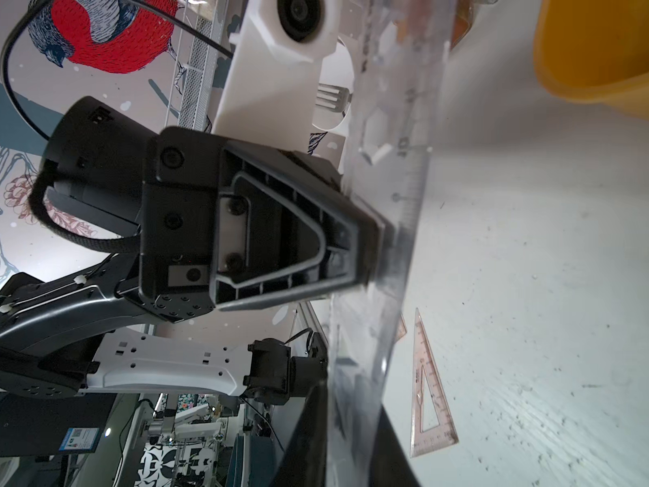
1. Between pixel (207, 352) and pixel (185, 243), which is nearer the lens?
pixel (185, 243)
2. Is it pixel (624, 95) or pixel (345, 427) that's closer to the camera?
pixel (345, 427)
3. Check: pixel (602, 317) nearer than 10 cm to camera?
no
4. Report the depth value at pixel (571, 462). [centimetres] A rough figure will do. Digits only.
15
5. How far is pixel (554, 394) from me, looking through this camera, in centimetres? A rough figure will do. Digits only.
16
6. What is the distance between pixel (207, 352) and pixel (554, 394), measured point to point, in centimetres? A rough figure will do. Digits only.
41
